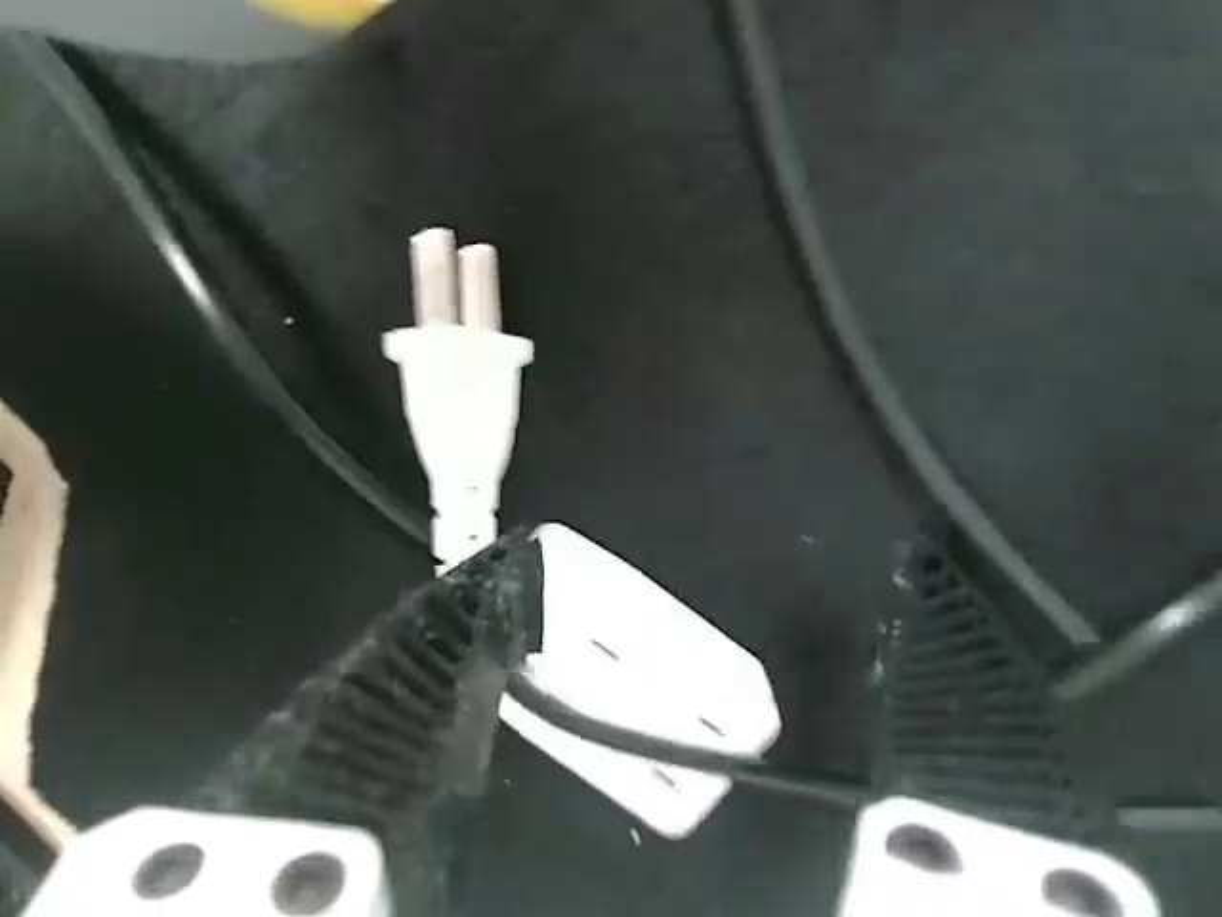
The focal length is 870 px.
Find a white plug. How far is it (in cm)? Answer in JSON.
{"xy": [461, 367], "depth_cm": 15.0}
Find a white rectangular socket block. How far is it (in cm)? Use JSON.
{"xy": [631, 658], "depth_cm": 16.4}
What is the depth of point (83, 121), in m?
0.145
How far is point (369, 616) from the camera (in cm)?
16.3
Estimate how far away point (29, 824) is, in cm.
17.2
